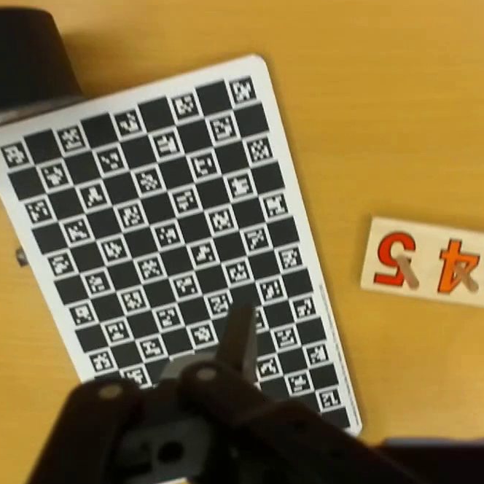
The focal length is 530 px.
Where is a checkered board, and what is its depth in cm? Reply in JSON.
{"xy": [147, 183], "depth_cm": 37.0}
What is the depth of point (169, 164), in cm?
36.7
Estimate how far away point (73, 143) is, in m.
0.360
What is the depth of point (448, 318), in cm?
40.9
